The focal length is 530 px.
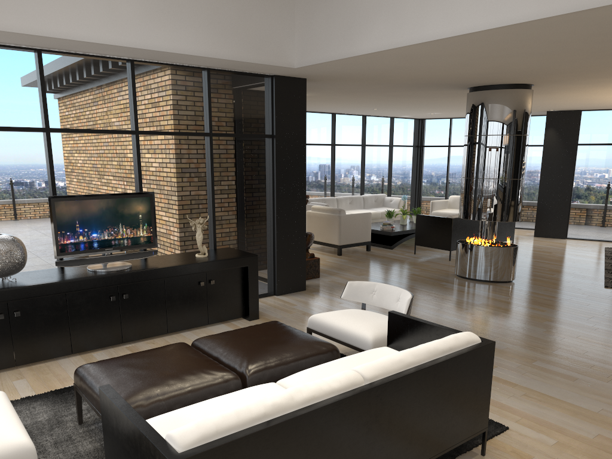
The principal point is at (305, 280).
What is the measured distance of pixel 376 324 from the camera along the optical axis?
171 inches

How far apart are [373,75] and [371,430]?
494 centimetres

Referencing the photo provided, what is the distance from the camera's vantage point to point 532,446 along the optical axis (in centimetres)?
337

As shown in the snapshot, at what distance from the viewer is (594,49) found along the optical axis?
475 cm

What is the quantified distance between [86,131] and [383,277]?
462 centimetres

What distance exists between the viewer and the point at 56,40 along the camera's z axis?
14.6ft

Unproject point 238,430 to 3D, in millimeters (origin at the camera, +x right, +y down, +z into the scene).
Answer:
(-266, 593, 2087)

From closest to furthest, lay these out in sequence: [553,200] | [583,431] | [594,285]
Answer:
[583,431]
[594,285]
[553,200]

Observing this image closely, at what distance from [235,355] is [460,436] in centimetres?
155

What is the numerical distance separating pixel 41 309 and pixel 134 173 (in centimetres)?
177

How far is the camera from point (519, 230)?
42.8 ft

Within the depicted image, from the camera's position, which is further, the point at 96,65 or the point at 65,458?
the point at 96,65

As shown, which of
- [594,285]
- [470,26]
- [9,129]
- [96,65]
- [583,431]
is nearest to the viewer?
[583,431]

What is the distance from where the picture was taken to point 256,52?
5476 millimetres

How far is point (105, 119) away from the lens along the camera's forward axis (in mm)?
5289

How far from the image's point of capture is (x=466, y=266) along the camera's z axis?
7.85m

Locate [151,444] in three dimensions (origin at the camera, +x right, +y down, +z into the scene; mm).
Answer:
(-589, 629, 2012)

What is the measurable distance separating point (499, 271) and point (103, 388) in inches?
252

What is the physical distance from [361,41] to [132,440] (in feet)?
13.9

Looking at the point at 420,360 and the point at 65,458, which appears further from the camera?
the point at 65,458

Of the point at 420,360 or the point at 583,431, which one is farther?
the point at 583,431

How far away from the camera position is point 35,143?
494 cm

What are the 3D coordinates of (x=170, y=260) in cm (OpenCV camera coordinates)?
(-140, -20, 545)
